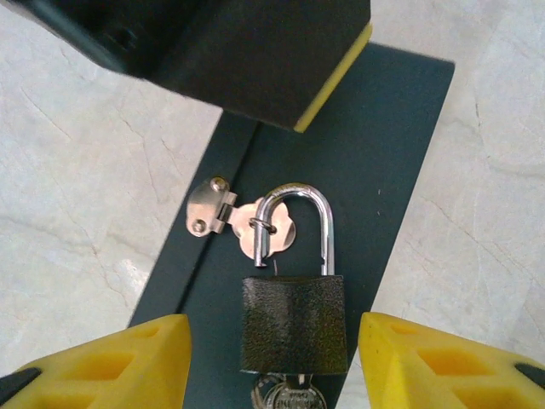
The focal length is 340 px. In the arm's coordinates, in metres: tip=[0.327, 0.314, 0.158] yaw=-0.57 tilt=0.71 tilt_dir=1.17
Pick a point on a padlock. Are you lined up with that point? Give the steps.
Padlock: pixel (293, 323)
Going straight down, the gripper lands at: (274, 330)
Offset right in the image ≈ 0.006 m
Offset up in the image ≈ 0.002 m
Image right, in the arm's axes = (cos(yaw), sin(yaw)) = (cos(-0.57), sin(-0.57)) = (0.842, -0.540)
Image up, in the arm's axes = (-sin(yaw), cos(yaw)) = (0.540, 0.842)
Move = offset right × image right + offset up × image up = 0.006 × (0.842, -0.540) + 0.002 × (0.540, 0.842) = (0.006, -0.002) m
New position = tip + move = (0.327, 0.314) + (0.006, -0.002) = (0.333, 0.312) m
Distance to move = √(0.006² + (-0.002)²) = 0.006 m
Lined up (within 0.02 m)? 0.006 < 0.02, so yes
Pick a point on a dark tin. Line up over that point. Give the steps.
Dark tin: pixel (384, 145)
Going straight down, the gripper lands at: (274, 330)
Offset right in the image ≈ 0.038 m
Offset up in the image ≈ 0.060 m
Image right, in the arm's axes = (cos(yaw), sin(yaw)) = (cos(-0.57), sin(-0.57)) = (0.842, -0.540)
Image up, in the arm's axes = (-sin(yaw), cos(yaw)) = (0.540, 0.842)
Move = offset right × image right + offset up × image up = 0.038 × (0.842, -0.540) + 0.060 × (0.540, 0.842) = (0.064, 0.030) m
New position = tip + move = (0.327, 0.314) + (0.064, 0.030) = (0.391, 0.344) m
Distance to move = √(0.064² + 0.030²) = 0.071 m
Lined up before moving (within 0.02 m)? 0.071 ≥ 0.02, so no
